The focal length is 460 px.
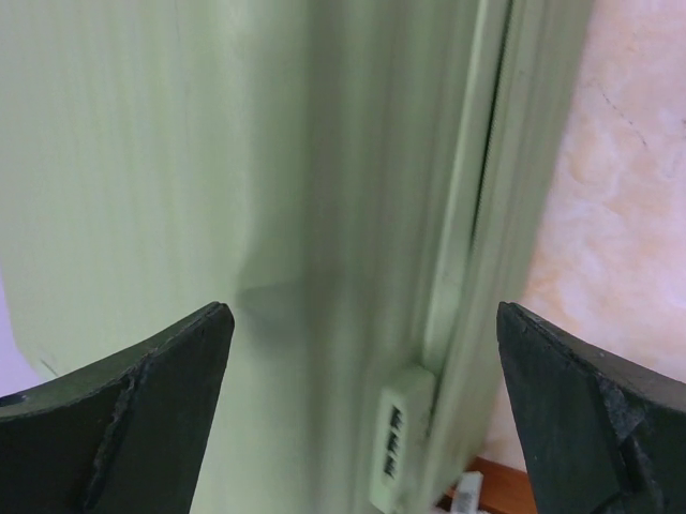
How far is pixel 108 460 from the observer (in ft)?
0.262

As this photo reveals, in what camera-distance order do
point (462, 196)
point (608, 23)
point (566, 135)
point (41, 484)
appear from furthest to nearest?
1. point (566, 135)
2. point (608, 23)
3. point (462, 196)
4. point (41, 484)

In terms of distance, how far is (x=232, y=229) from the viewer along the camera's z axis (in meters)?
0.166

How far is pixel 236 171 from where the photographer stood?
0.156 meters

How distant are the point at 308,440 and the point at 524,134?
0.178 m

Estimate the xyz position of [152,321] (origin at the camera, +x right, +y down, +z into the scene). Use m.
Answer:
(-0.093, 0.032, 0.231)

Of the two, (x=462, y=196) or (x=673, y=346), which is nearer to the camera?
(x=462, y=196)

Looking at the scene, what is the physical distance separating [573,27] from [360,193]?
178mm

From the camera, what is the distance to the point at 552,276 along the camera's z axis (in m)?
0.309

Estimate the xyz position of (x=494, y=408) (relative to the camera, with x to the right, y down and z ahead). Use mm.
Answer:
(120, 120, 359)

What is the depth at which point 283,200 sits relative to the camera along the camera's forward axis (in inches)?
6.19

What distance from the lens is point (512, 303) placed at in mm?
144

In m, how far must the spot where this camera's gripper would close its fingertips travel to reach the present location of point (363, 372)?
0.066

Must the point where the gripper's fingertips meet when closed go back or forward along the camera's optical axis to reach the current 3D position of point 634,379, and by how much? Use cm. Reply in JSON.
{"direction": "back", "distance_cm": 6.5}

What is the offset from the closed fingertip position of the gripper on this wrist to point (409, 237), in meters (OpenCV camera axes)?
(0.022, -0.028, 0.047)

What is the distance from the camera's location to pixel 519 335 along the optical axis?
127 millimetres

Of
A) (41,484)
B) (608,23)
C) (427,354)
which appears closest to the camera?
(41,484)

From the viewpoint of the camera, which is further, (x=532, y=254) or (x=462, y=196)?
(x=532, y=254)

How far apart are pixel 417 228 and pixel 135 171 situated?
0.407ft

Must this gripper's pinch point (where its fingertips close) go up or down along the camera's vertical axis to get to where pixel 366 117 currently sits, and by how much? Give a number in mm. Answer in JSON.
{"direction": "up", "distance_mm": 67}

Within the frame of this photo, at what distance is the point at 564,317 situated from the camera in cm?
30.9

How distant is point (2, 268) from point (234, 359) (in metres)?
0.339

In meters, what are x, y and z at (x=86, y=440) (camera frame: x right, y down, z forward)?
(-0.040, 0.029, 0.073)

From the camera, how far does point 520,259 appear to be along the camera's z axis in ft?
0.951

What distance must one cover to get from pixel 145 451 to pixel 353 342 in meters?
0.112

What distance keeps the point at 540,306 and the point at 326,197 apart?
0.727 feet

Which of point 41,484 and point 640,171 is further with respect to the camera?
point 640,171
